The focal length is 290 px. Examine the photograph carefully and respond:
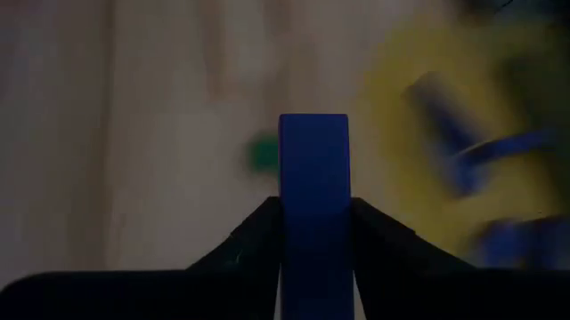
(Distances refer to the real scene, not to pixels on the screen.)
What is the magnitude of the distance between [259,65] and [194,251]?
15.8cm

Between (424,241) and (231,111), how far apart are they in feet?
0.604

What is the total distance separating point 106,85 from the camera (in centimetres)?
21.3

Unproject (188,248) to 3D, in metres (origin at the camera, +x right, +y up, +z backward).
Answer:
(-0.064, -0.057, -0.187)

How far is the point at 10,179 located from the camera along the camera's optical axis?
17.8cm

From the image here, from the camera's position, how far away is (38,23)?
0.714ft

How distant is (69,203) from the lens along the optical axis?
0.594 feet

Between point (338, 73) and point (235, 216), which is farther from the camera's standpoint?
point (338, 73)

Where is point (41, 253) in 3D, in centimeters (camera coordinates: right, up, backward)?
(-14.5, -5.4, -16.9)

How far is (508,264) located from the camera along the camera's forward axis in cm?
23.4

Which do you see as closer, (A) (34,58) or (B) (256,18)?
(A) (34,58)

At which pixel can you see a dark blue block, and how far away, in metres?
(313, 196), 0.097 metres

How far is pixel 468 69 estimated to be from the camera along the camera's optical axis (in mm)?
303

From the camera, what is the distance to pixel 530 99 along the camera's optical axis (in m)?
0.291

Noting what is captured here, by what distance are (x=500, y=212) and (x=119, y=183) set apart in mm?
305

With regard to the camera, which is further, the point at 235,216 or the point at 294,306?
the point at 235,216

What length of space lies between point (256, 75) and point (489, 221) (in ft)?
0.769

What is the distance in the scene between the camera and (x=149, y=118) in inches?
8.30
